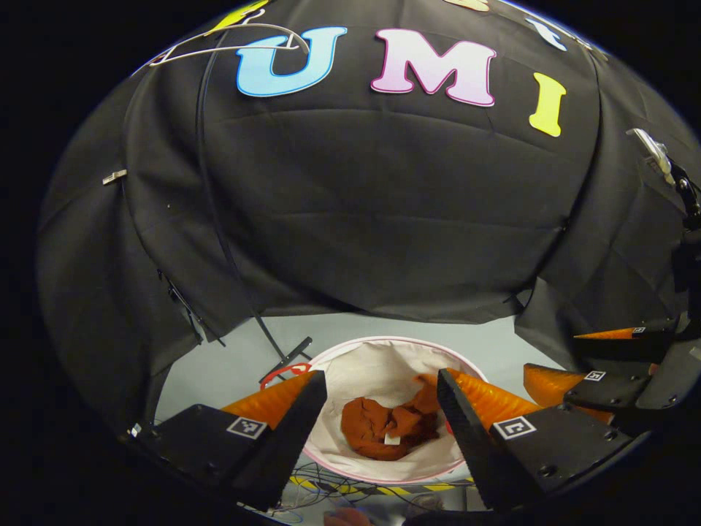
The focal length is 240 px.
Query: What's the distance from my viewpoint to point 266,239, in inches?
Result: 28.3 in
Query: What's the camera depth reading for point 481,169, in inches?
Result: 20.1 in
Query: the depth at point 488,142, in inches?
Result: 18.1 in
Query: Is point 519,191 nearer to the camera than point 286,386, or the other way round?
Result: Point 286,386
Query: What distance is there between point 519,191 and point 481,169, in inches?
Result: 6.3 in
